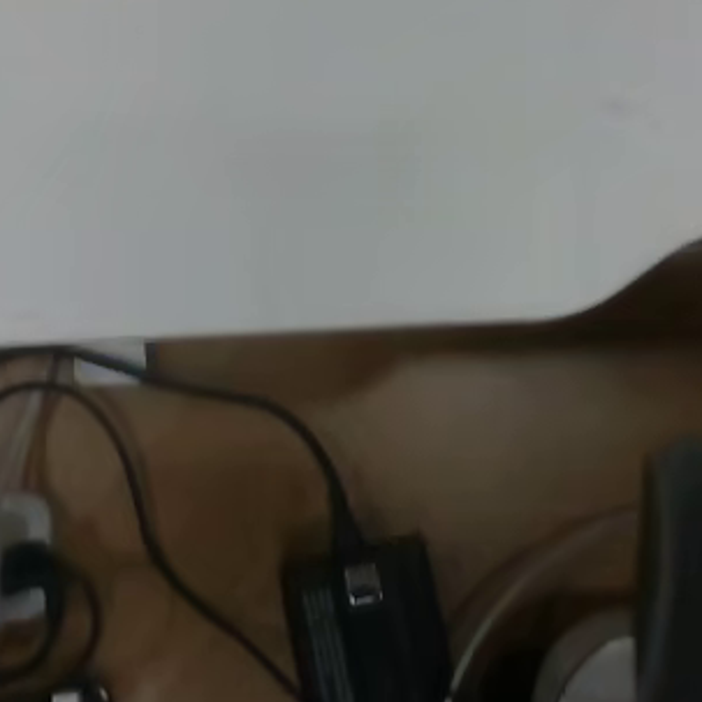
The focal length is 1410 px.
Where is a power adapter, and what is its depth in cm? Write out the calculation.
Pixel: (364, 619)
Opposite edges: (298, 665), (446, 634)
Apparent size = sqrt((446 - 298)^2 + (665 - 634)^2) = 151 px
Actual size: about 11.7 cm
Depth = focal length * actual size / apparent size = 1410 * 11.7 / 151 = 109.3 cm
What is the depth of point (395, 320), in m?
0.435
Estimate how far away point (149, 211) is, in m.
0.435
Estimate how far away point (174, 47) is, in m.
0.439
